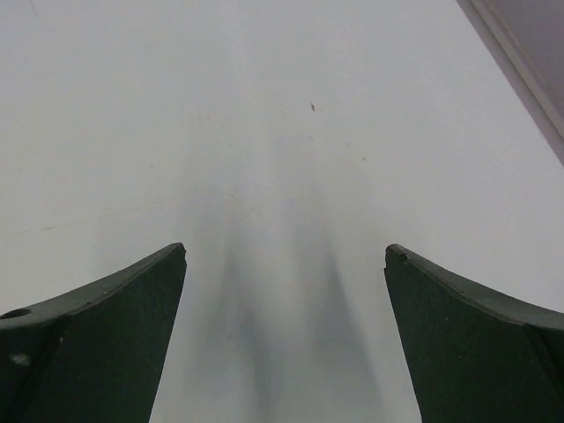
> distance camera point (x=43, y=336)
64 mm
> distance camera point (x=488, y=394)
74 mm
> distance camera point (x=137, y=405)
103 mm
> distance camera point (x=479, y=376)
76 mm
> distance camera point (x=500, y=249)
227 mm
